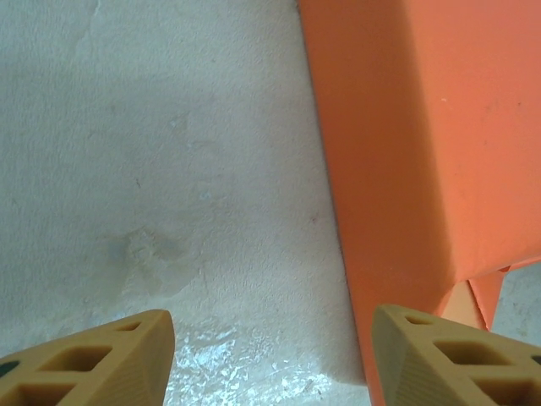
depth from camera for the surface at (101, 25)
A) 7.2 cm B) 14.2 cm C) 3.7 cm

B

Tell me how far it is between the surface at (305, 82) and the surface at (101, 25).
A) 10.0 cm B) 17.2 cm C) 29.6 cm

A

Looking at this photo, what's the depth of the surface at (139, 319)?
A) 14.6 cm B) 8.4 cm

B

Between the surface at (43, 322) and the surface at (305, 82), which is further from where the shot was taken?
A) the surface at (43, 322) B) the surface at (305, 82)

B

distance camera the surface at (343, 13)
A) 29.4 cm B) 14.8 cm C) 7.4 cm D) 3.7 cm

B

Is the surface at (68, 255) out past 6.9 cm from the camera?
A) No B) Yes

B

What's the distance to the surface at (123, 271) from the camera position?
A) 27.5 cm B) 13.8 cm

B

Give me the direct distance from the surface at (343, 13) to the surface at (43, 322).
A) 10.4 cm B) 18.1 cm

B

